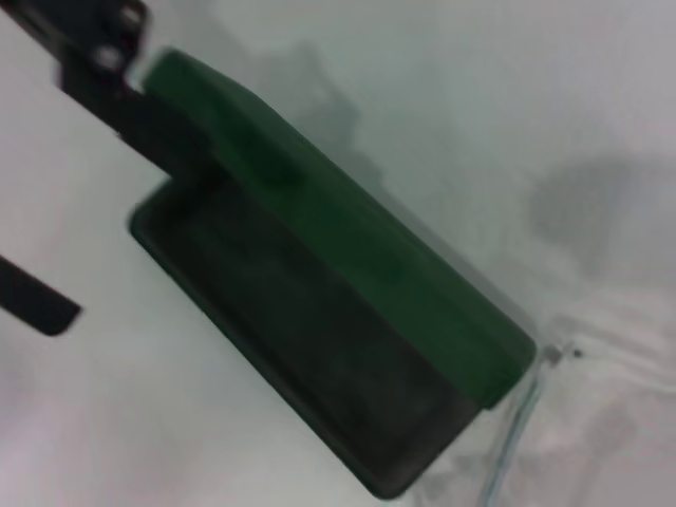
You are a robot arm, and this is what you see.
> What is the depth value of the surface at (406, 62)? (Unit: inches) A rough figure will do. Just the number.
11
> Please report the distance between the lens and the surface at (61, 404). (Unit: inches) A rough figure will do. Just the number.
11
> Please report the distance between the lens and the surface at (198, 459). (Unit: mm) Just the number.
261
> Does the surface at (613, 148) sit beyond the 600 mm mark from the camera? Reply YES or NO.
NO.
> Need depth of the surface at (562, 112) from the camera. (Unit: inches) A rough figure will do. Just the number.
11
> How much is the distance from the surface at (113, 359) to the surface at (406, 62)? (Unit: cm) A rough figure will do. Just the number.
18
